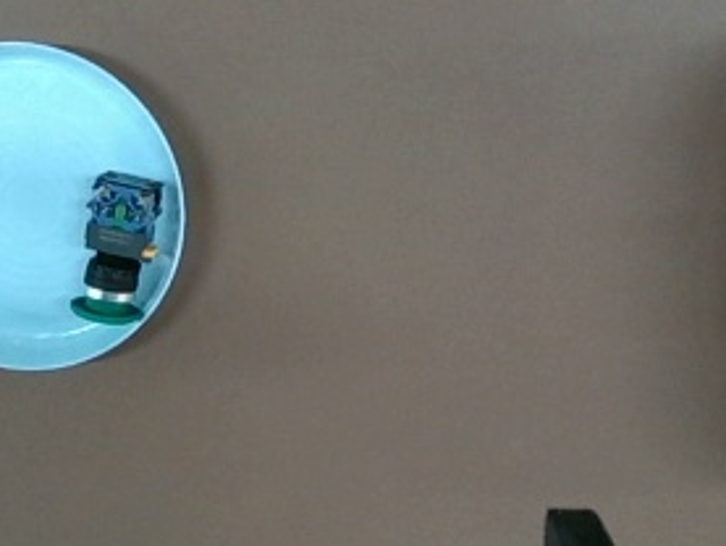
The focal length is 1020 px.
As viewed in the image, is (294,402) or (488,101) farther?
(294,402)

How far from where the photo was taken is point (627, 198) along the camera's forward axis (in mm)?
556

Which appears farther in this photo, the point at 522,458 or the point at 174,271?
the point at 522,458

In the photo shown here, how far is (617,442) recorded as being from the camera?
593 millimetres

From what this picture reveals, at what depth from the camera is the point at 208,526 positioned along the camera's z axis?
61.7 cm

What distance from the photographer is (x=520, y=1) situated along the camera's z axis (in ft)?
1.736

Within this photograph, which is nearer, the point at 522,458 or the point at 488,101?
the point at 488,101

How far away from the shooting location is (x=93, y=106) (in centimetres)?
54.8

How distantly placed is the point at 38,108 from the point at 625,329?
347 millimetres

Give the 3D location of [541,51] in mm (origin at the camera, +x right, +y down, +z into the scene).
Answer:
(95, -118, 536)

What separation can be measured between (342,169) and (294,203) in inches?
1.28

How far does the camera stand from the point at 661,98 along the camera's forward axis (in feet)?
1.774

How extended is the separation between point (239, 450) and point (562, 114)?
26.5cm

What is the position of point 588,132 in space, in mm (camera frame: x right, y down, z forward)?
(121, -76, 547)

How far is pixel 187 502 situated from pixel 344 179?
0.215m

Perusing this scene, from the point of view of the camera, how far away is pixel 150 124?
538 mm

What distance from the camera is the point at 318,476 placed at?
23.84 inches

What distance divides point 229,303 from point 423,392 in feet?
0.396

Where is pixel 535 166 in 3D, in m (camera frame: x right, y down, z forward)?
(0.093, -0.058, 0.553)

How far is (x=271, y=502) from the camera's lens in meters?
0.611

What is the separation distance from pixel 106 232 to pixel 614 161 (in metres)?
0.275
